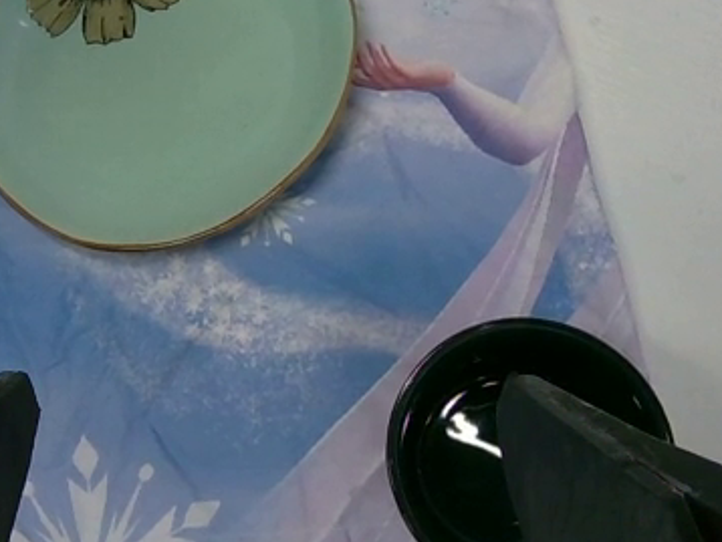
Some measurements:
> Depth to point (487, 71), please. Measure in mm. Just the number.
378
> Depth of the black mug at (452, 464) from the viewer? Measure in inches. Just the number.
12.7
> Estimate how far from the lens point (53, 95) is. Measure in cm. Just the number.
39.4
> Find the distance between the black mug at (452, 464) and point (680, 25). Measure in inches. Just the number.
8.8
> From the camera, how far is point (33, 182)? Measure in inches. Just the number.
14.9
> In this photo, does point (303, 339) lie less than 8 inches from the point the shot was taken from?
No.
